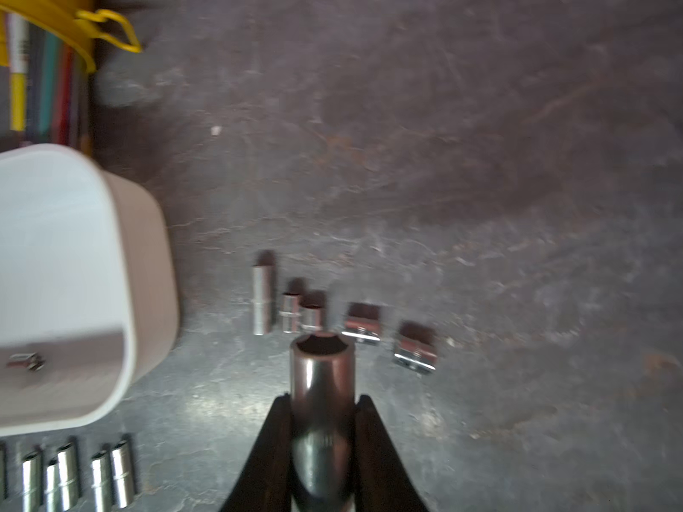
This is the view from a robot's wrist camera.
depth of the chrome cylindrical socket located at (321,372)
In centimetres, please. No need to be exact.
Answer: Along the camera's viewing axis, the chrome cylindrical socket located at (321,372) is 8 centimeters out.
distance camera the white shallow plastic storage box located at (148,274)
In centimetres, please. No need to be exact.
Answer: The range from the camera to the white shallow plastic storage box located at (148,274) is 19 centimeters.
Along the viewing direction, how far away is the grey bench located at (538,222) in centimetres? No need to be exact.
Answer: The grey bench located at (538,222) is at a depth of 21 centimeters.
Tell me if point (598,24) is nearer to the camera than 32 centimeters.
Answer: yes
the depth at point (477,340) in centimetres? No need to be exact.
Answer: Point (477,340) appears at a camera distance of 21 centimeters.
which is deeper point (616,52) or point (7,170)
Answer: Of point (616,52) and point (7,170), the one sitting further away is point (616,52).
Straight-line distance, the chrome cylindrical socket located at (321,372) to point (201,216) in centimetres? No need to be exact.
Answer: The real-world distance between the chrome cylindrical socket located at (321,372) and point (201,216) is approximately 19 centimeters.
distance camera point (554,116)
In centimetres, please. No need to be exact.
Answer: Point (554,116) lies at roughly 21 centimeters from the camera.
